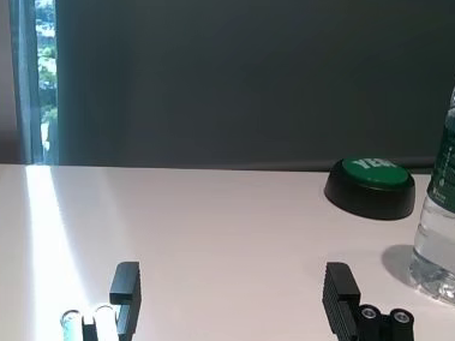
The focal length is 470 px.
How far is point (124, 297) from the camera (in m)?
0.154
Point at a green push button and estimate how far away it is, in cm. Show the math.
Location: (371, 186)
Endpoints: (324, 189), (414, 189)
Size in pixels = 414 − 324 = 90 px
True size ≈ 8.4 cm
Depth = focal length × true size ÷ size in pixels = 470 × 8.4 ÷ 90 = 43.9 cm
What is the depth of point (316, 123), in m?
1.088
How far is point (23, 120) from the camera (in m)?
0.582
